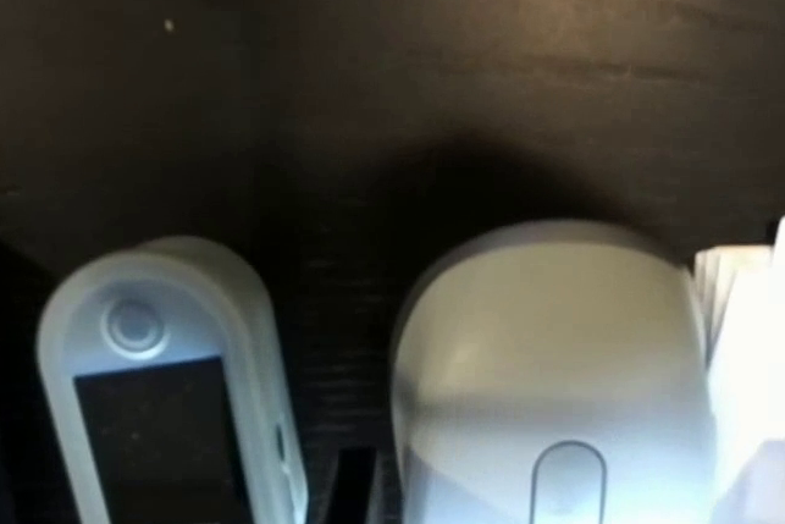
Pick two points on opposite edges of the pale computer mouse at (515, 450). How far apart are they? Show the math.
Physical size ≈ 5.8 cm
Edges: (399, 459), (713, 437)
Apparent size = √((713 - 399)² + (459 - 437)²) = 315 px
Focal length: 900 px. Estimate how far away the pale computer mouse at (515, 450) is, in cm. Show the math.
Distance = focal length · physical size / apparent size = 900 · 5.8 / 315 = 16.6 cm
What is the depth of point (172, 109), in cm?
16.8
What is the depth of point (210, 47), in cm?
16.5
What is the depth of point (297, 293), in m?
0.180
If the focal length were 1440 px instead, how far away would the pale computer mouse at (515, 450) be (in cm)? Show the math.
Distance = focal length · physical size / apparent size = 1440 · 5.8 / 315 = 26.5 cm
